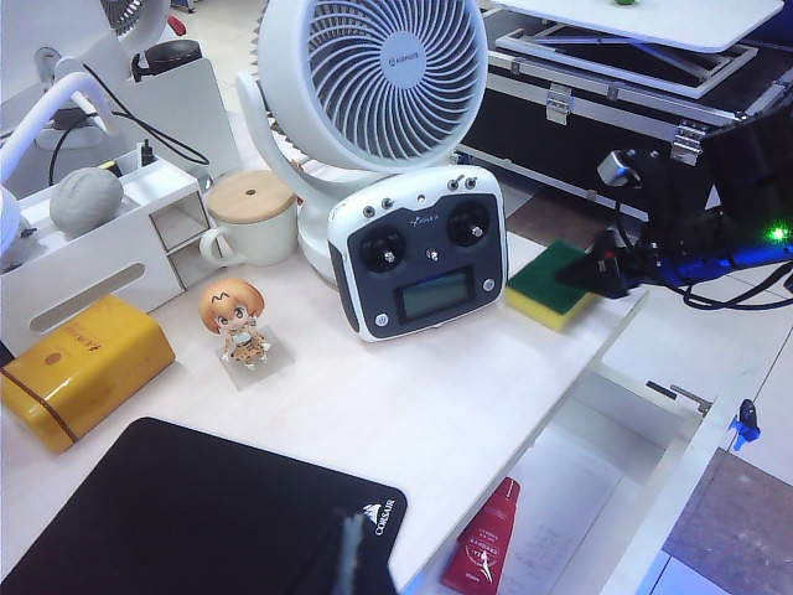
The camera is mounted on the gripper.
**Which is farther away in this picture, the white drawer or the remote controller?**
My answer is the white drawer.

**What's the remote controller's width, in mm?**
The remote controller: about 172 millimeters.

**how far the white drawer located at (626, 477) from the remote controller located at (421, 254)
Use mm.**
Around 339 millimeters, point to point.

